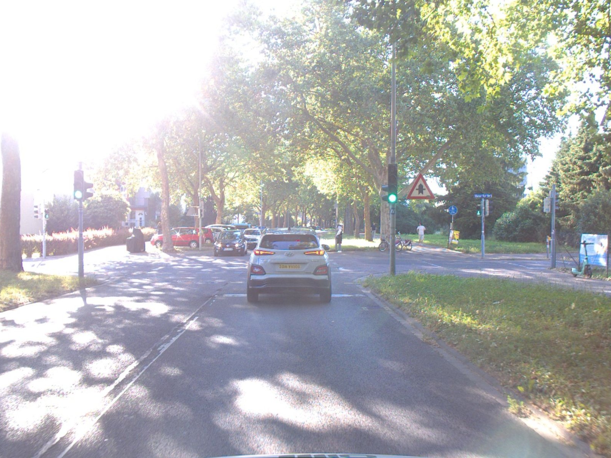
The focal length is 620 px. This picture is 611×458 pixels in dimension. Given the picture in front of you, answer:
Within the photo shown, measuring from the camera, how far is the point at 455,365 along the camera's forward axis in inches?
275

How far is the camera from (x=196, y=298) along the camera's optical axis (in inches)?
548

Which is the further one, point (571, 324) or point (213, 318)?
point (213, 318)

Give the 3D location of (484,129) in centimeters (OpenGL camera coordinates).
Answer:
(1091, 579, -3770)

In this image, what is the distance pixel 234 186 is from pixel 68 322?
57254 millimetres

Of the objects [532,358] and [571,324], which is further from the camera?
[571,324]

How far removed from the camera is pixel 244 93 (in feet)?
117

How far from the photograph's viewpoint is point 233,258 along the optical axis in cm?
3207

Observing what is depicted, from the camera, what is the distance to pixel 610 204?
125 feet

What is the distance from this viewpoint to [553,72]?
1293 centimetres

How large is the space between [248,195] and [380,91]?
36.5m

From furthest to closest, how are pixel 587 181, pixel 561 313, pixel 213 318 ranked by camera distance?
pixel 587 181, pixel 213 318, pixel 561 313

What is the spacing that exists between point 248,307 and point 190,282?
6.14m

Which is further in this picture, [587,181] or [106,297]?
[587,181]

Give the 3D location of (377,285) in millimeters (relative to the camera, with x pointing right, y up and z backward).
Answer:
(1832, -1375, -15702)

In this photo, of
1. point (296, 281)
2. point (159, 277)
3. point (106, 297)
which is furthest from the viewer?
point (159, 277)

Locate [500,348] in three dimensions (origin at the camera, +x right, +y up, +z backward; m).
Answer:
(2.34, -1.36, -7.44)

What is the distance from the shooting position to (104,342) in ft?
27.8

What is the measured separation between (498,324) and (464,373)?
89.0 inches

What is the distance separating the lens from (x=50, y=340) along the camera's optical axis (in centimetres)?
857

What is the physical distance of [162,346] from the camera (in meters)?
8.03

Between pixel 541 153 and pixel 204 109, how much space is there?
2054 cm

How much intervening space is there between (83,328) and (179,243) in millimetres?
35809
